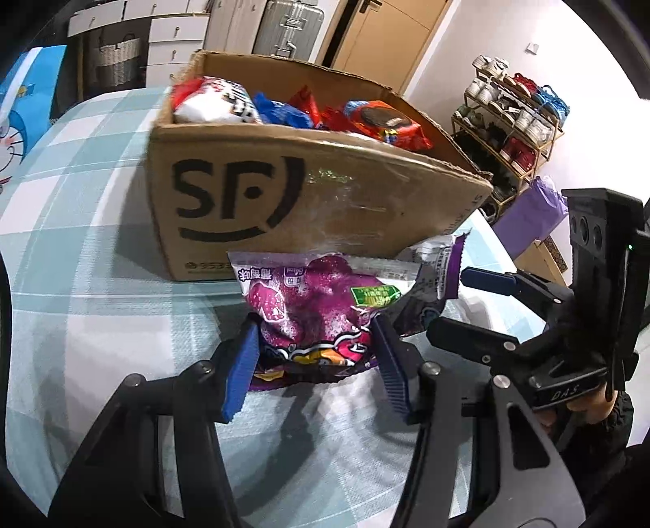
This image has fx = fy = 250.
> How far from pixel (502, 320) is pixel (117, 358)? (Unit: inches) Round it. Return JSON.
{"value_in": 16}
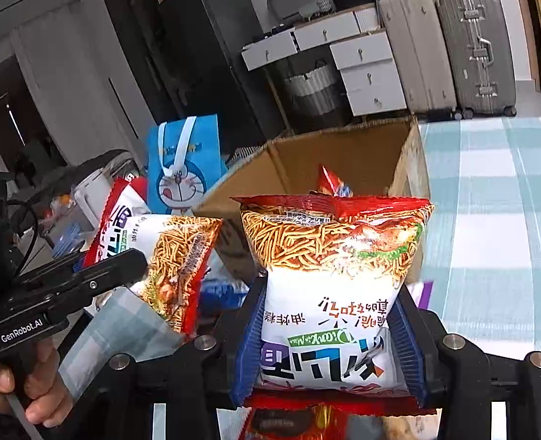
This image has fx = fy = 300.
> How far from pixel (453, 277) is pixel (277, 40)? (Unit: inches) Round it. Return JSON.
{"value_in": 82}
